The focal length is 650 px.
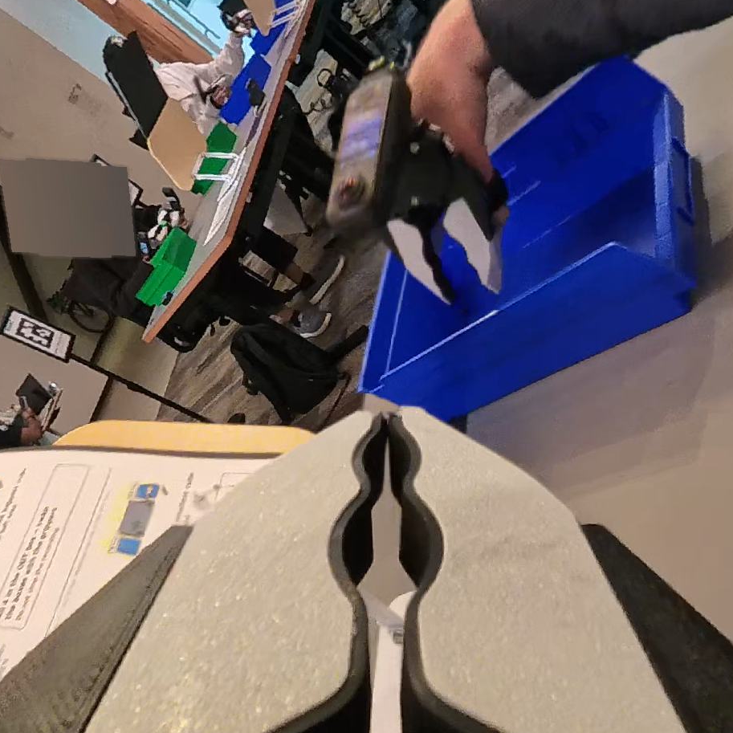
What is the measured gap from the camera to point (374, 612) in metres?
0.495

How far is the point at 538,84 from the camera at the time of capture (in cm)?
49.3

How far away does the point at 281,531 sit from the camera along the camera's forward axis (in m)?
0.090

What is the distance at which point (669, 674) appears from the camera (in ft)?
0.217

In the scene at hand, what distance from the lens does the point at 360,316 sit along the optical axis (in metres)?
2.925

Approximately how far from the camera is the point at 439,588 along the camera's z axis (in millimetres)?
79

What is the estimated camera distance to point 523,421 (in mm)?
567

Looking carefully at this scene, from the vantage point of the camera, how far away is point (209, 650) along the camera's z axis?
0.071m

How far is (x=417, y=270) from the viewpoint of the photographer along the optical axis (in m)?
0.574
